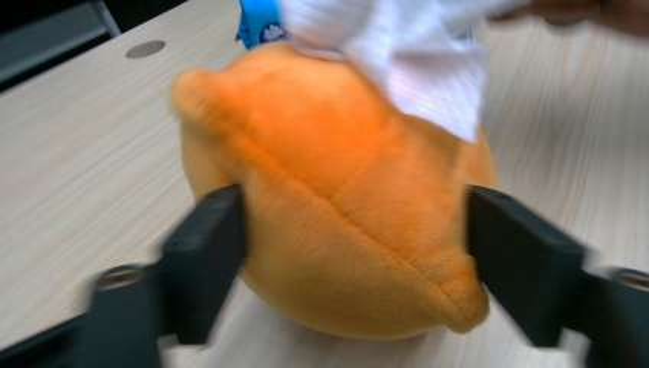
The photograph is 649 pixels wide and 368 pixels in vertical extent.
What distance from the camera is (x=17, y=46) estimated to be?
1450 mm

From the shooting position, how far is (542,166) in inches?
8.11

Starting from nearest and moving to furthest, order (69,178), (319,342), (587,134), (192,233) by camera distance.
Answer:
(192,233) → (319,342) → (587,134) → (69,178)

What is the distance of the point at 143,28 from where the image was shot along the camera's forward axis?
1.526ft

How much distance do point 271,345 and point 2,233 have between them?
0.212m

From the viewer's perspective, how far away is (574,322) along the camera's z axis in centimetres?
6.7

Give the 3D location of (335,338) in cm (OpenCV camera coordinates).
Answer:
(0.5, 7.1, 15.2)

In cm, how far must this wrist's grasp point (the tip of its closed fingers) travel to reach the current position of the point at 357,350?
7.5

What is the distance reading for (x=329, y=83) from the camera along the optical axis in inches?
3.99

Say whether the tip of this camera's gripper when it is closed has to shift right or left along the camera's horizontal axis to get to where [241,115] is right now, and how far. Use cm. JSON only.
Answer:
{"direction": "left", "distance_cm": 3.0}

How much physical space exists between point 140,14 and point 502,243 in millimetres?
2018

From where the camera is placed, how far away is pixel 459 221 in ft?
0.294

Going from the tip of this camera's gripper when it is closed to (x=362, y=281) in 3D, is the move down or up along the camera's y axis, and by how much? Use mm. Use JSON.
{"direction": "down", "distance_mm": 20}

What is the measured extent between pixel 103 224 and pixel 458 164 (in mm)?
226

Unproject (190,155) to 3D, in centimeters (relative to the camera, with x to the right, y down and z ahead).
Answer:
(-3.7, -0.8, 9.1)

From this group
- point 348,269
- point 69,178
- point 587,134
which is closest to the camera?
point 348,269

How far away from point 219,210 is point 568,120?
255mm

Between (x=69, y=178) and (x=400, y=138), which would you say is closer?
(x=400, y=138)

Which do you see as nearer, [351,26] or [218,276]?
[218,276]

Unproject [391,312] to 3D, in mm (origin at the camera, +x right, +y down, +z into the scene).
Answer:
(17, 32, 84)

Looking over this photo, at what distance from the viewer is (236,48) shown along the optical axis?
1.249 ft

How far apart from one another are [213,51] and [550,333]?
40.4 centimetres

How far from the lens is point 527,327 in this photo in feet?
0.232

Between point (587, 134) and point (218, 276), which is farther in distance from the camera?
point (587, 134)

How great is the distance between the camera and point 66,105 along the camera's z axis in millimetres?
339

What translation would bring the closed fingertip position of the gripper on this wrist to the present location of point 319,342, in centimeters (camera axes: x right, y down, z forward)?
(-1.2, 6.5, 3.8)
